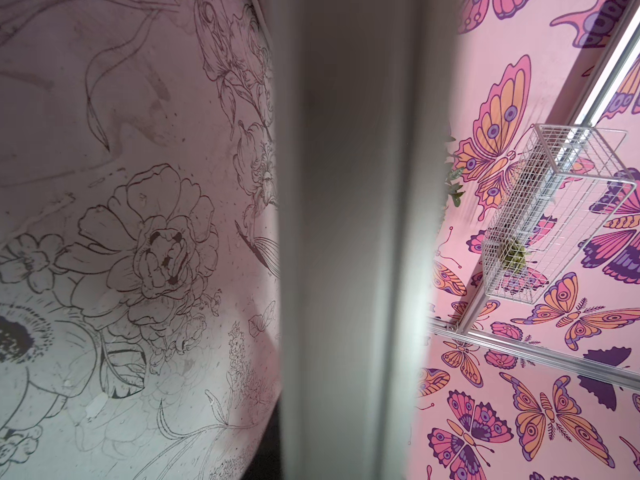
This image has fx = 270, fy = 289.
Compared with the surface at column 617, row 74, the surface at column 521, row 339 is farther from the lens by forty-five centimetres.
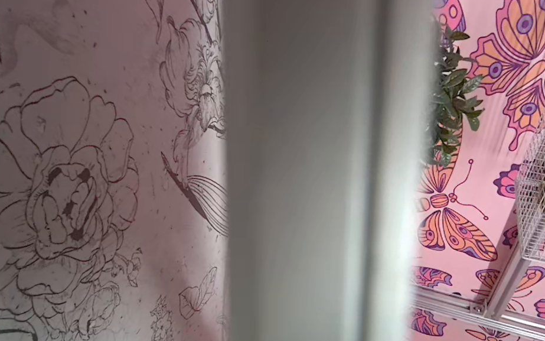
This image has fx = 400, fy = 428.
Compared with the surface at column 46, row 269, the surface at column 205, row 1 is farther from the lens by nine centimetres.
